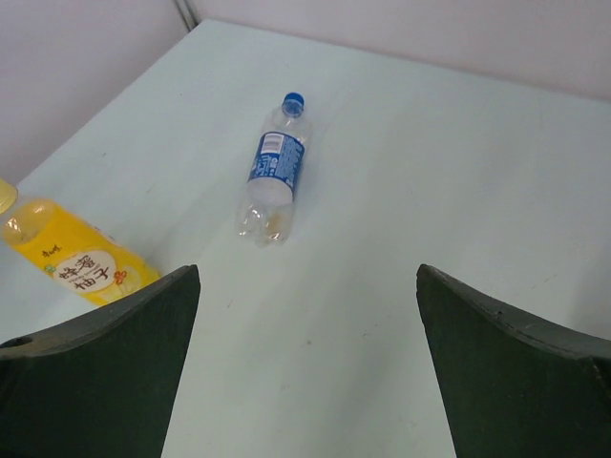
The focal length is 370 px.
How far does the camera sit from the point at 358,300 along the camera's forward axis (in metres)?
0.401

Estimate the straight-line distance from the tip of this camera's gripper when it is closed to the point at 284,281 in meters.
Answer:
0.286

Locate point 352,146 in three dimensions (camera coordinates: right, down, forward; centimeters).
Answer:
(5.9, -11.7, 51.7)

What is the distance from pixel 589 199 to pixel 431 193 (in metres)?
0.166

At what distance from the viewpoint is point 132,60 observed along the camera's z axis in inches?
30.11

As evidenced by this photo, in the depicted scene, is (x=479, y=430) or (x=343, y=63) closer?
(x=479, y=430)

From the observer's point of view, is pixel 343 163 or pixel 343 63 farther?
pixel 343 63

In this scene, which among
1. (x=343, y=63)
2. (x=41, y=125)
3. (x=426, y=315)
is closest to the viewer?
(x=426, y=315)

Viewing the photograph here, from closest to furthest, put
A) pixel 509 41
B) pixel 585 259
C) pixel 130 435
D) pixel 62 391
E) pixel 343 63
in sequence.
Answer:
pixel 62 391, pixel 130 435, pixel 585 259, pixel 509 41, pixel 343 63

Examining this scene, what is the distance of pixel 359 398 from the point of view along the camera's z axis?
1.149 feet

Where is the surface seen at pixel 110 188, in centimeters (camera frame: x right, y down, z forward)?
(-30.9, -6.6, 57.5)

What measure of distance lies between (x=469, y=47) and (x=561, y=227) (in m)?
0.288

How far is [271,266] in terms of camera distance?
1.459 feet

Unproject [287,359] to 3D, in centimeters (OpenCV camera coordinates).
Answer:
(-2.3, 13.2, 38.3)

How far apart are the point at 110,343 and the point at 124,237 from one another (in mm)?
482

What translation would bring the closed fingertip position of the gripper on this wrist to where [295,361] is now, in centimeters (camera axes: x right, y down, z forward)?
(-1.3, 11.6, 23.1)

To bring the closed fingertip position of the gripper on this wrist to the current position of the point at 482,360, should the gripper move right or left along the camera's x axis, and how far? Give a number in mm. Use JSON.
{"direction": "right", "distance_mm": 44}

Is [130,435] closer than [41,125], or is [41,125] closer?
[130,435]

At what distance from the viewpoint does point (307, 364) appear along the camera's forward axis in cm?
37.6

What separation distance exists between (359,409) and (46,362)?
329 millimetres

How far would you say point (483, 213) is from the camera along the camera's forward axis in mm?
424

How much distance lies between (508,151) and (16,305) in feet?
2.198

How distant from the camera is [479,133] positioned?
48.5cm

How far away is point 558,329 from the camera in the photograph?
8.3cm

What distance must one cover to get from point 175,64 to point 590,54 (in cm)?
67.3

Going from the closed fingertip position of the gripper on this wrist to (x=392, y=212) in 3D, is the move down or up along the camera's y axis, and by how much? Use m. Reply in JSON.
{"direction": "up", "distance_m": 0.040}

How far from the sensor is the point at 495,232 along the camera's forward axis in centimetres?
40.9
